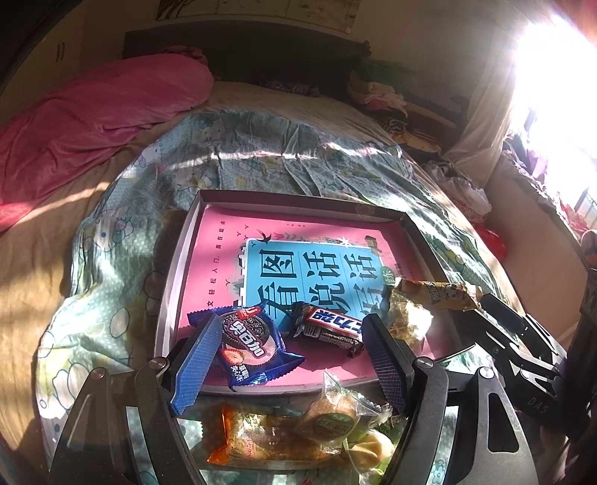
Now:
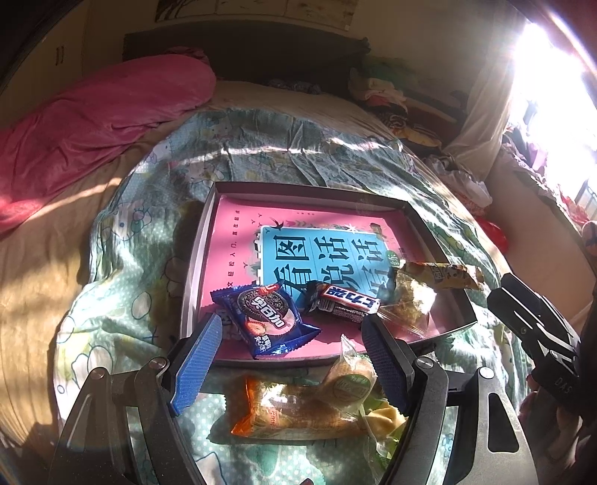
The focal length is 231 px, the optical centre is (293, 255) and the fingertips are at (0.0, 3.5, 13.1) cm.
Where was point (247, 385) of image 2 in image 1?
[223, 415]
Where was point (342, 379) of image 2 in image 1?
[323, 417]
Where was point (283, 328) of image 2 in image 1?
[263, 358]
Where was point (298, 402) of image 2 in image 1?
[277, 434]
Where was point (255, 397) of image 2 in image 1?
[231, 428]
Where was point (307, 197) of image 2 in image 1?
[298, 207]
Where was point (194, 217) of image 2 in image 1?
[176, 228]
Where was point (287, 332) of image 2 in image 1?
[266, 362]
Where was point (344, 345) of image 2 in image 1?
[326, 381]
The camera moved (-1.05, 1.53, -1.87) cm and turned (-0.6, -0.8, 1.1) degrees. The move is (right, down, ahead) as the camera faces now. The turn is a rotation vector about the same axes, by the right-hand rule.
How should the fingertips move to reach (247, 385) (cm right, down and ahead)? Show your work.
Match in image 1: (223, 415)
Lens distortion: too large to triangulate
Depth by eye ≈ 14.9 cm
Right of the camera ≈ -3.4 cm
Down from the camera ≈ 9.6 cm
Offset = (right, down, depth) − fingertips = (-3.4, 9.6, 14.9) − (0.0, 3.5, 13.1) = (-3.4, 6.1, 1.8) cm
If I closed now, would that point be between the fingertips? no
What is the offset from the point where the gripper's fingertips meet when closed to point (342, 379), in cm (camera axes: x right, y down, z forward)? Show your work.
Match in image 1: (323, 417)
Lens distortion: too large to triangulate
Depth by eye ≈ 13.5 cm
Right of the camera ≈ 3.3 cm
Down from the camera ≈ 8.2 cm
Offset = (right, down, depth) − fingertips = (3.3, 8.2, 13.5) − (0.0, 3.5, 13.1) = (3.3, 4.7, 0.4) cm
If I closed now, would that point be between the fingertips? no
